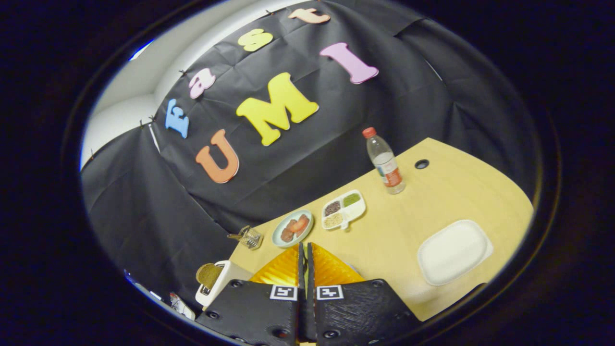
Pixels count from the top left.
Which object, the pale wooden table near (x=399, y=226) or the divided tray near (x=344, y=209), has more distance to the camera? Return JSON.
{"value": "divided tray"}
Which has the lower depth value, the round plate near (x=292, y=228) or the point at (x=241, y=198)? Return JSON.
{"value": "round plate near (x=292, y=228)"}
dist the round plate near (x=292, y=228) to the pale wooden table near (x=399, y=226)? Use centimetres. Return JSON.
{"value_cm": 40.9}
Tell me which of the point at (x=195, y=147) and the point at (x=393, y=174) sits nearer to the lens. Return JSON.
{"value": "point at (x=393, y=174)"}
